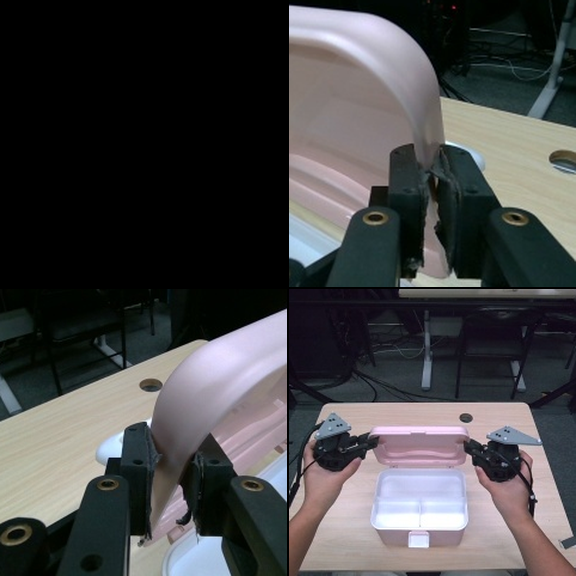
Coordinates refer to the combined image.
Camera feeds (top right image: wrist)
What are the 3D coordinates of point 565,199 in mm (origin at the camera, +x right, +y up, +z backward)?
(163, -70, -398)

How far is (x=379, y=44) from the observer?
0.086m

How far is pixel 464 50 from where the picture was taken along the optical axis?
1.940 meters

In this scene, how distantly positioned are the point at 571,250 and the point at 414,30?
4.925 feet

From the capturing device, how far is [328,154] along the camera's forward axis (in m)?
0.205

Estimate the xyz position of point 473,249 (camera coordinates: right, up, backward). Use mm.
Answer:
(10, -27, -80)

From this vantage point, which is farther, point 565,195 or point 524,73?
point 524,73

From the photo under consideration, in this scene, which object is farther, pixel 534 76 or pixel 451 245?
pixel 534 76

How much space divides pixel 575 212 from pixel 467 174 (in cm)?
34.3

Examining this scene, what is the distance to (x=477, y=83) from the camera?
189.6 cm

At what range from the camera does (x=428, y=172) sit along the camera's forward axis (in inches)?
4.00

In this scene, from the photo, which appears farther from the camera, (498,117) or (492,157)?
(498,117)

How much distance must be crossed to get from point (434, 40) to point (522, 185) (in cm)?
166.1

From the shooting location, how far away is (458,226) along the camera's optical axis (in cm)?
7.9

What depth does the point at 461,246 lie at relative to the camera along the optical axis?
0.080 meters

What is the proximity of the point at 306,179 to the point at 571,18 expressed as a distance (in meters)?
1.571

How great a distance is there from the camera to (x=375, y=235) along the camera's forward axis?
2.50 inches
